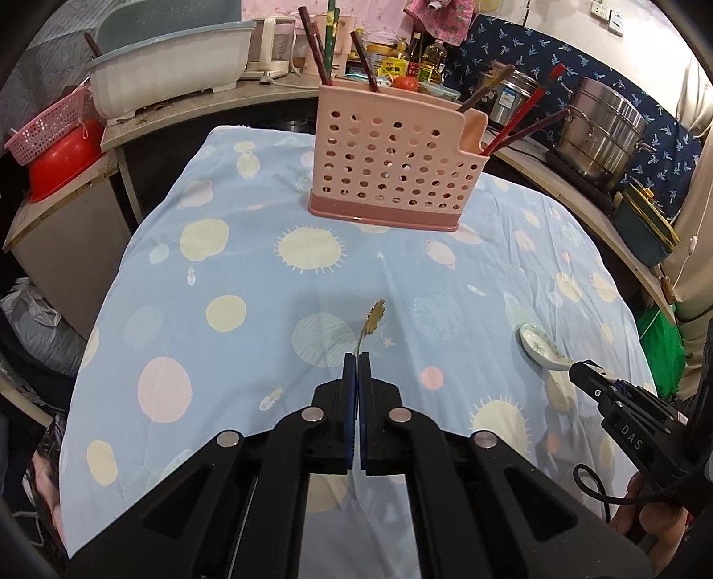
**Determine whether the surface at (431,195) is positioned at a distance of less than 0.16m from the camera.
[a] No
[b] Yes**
a

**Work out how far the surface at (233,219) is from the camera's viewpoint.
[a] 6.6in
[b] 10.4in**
b

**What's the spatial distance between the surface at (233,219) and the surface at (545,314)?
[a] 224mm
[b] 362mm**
b

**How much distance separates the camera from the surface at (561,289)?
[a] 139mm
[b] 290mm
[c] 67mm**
b

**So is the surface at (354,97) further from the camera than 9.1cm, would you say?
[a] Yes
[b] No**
a

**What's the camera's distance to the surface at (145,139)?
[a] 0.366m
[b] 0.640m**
a

